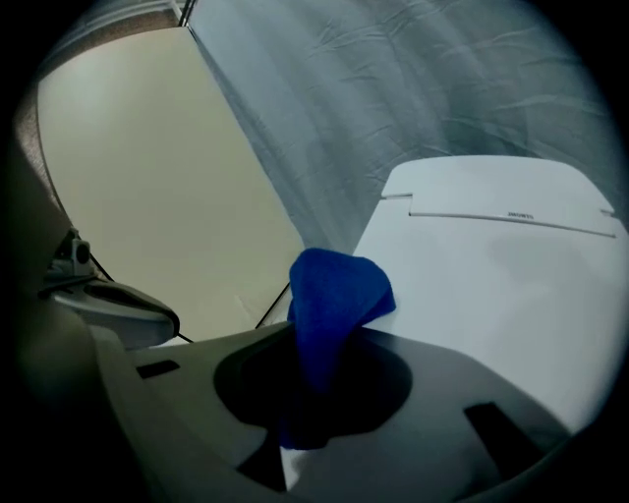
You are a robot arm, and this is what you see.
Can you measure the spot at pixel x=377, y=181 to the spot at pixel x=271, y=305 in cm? about 74.7 cm
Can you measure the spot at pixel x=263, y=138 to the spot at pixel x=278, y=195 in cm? about 30.3 cm
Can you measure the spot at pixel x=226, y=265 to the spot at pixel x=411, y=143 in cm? about 78.0 cm
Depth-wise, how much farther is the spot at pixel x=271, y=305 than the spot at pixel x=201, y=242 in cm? about 23.1 cm
